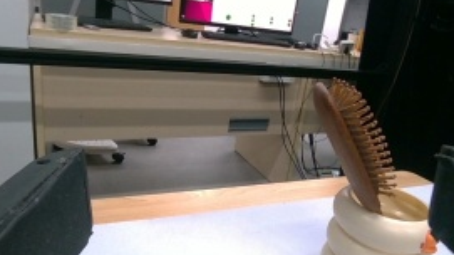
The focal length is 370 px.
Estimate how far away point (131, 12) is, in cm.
187.7
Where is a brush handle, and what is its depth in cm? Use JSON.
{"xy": [335, 130], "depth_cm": 31.4}
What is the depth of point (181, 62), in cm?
115.1
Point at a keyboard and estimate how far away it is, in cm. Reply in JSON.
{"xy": [267, 42], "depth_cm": 174.2}
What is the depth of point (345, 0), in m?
5.076
